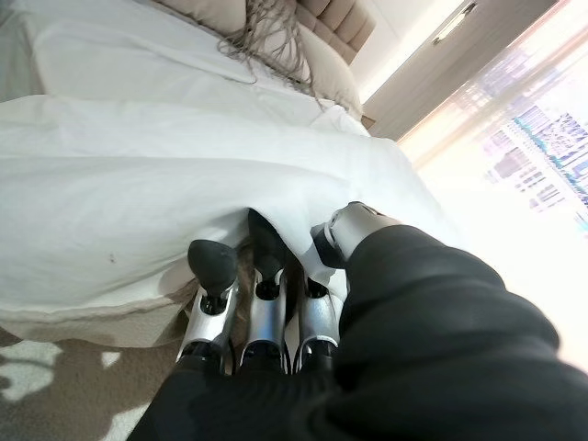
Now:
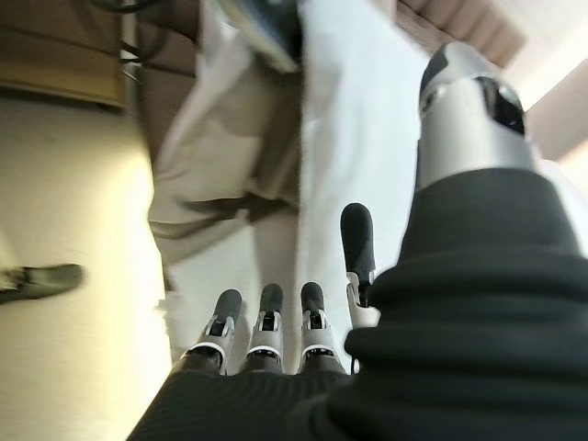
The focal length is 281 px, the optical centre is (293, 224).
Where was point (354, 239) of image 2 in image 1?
moved
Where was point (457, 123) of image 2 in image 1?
moved
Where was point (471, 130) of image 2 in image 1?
moved
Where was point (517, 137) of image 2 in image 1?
moved
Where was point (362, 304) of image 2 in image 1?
on the gripper
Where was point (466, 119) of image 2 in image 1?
moved
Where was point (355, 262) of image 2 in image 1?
on the gripper
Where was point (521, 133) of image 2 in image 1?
on the gripper
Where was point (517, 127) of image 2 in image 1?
on the gripper
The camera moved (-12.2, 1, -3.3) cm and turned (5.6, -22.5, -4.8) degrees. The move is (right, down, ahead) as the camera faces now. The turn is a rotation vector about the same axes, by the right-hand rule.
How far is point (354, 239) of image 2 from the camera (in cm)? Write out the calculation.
Same point in image 1: it moved, so can't triangulate
Depth ≈ 11.9 cm
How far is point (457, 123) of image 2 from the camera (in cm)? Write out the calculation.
Same point in image 1: it moved, so can't triangulate
Depth ≈ 6.1 cm
